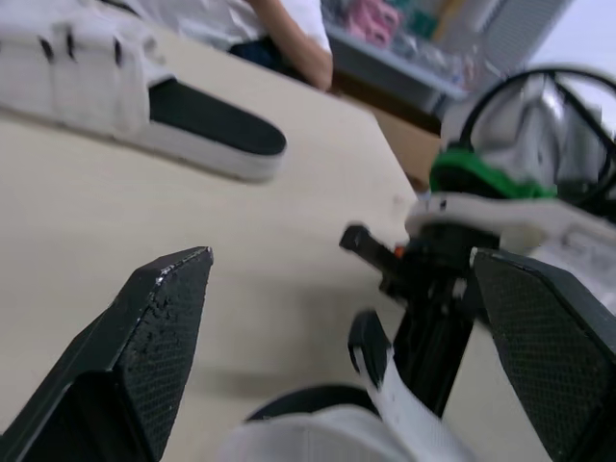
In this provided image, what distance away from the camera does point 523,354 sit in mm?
79

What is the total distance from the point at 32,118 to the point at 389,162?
1.265ft

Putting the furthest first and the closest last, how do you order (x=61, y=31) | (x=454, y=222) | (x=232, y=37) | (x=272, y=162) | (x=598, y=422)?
(x=232, y=37) > (x=272, y=162) > (x=61, y=31) > (x=454, y=222) > (x=598, y=422)

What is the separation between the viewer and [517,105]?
0.603 feet

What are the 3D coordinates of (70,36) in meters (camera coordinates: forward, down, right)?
(0.240, -0.126, -0.154)

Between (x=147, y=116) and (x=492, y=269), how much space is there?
264 millimetres

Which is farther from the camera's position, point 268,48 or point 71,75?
point 268,48

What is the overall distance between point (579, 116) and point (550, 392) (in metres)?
0.175

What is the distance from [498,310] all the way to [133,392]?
7.9cm

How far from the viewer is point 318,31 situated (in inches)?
37.10

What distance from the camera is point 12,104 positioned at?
25.0 centimetres

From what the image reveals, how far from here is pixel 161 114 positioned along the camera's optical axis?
29.0cm

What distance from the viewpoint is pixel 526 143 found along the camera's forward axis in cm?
17.9

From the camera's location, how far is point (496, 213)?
163mm

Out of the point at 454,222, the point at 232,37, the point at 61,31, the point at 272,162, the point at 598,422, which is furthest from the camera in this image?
the point at 232,37

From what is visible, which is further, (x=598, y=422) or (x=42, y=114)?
(x=42, y=114)

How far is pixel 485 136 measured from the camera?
7.36 inches

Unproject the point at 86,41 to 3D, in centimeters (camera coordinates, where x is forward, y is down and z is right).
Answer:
(24.4, -12.4, -14.7)

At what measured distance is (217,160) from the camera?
306 mm

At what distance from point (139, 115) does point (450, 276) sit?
23.7 centimetres

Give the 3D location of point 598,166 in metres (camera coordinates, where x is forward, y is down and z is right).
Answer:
(0.188, -0.033, 0.144)

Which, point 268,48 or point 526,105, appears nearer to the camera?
point 526,105

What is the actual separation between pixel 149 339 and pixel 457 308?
0.474 ft
